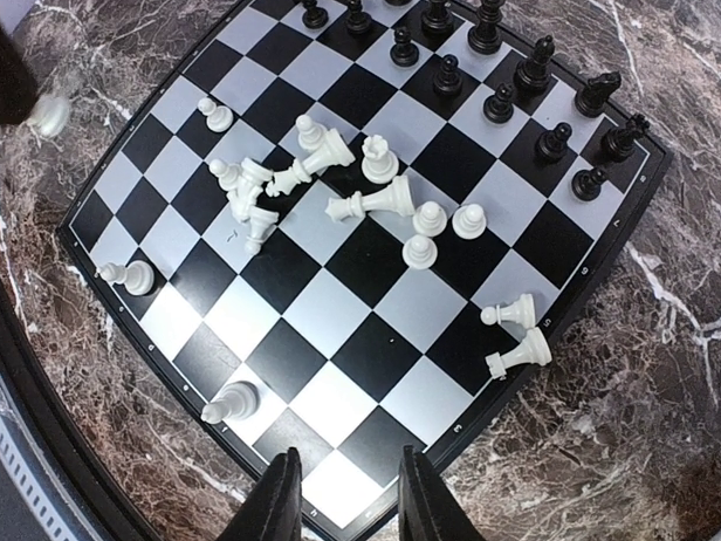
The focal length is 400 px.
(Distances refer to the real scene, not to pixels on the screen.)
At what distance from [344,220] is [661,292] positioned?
0.180 meters

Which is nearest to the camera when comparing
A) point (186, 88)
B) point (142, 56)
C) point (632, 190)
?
point (632, 190)

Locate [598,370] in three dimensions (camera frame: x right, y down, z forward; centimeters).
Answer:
(12.6, 5.3, 18.2)

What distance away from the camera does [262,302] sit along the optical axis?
195mm

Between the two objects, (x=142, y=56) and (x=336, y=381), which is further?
(x=142, y=56)

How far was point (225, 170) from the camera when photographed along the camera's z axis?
0.202 meters

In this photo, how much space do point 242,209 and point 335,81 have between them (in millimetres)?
86

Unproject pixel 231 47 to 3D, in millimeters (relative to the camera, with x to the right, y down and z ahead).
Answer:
(-81, -141, 217)

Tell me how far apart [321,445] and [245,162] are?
144 mm

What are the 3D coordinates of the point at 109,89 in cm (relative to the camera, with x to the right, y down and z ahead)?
(-19.8, -14.3, 25.2)

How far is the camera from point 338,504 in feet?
0.586

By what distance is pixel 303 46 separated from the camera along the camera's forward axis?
0.209m

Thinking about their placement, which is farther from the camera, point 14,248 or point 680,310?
point 14,248

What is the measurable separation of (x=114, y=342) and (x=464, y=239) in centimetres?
22.2

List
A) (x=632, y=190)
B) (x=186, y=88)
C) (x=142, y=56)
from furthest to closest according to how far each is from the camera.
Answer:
1. (x=142, y=56)
2. (x=186, y=88)
3. (x=632, y=190)

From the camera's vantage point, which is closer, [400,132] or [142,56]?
[400,132]

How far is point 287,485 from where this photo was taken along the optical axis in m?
0.079

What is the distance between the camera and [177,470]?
21.0cm

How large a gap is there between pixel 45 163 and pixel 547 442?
1.348 feet

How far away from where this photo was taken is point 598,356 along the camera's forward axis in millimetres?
183

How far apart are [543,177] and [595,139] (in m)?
0.040

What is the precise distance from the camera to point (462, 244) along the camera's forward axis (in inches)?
7.23

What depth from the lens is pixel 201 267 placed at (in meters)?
0.202
